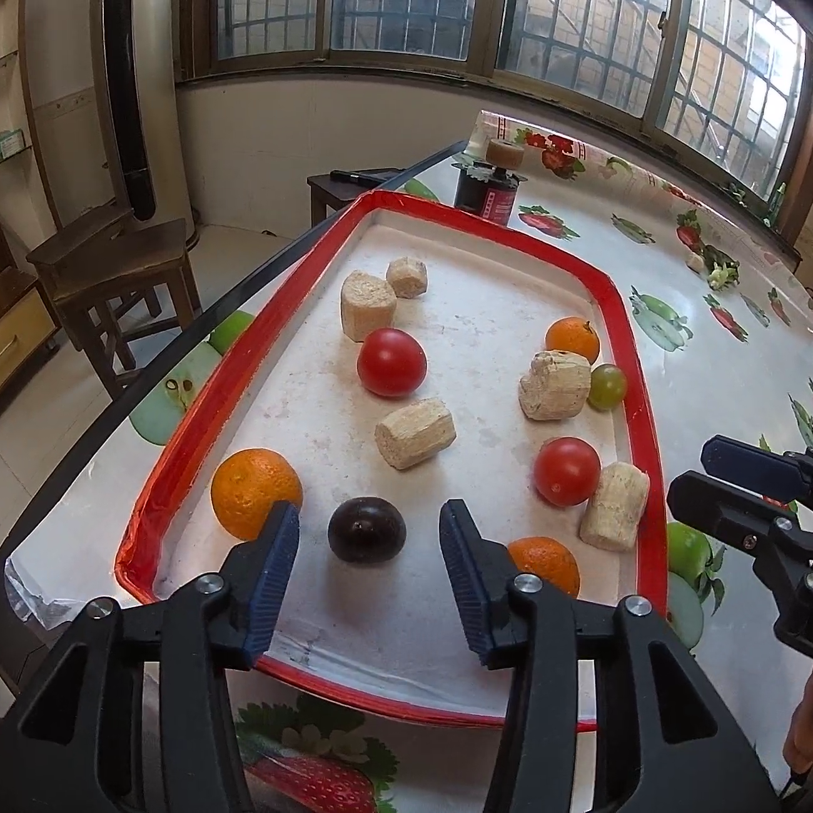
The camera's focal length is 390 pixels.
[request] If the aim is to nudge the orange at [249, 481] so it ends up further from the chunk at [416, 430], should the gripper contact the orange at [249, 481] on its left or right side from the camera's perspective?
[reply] right
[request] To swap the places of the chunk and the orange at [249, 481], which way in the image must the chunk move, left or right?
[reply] left
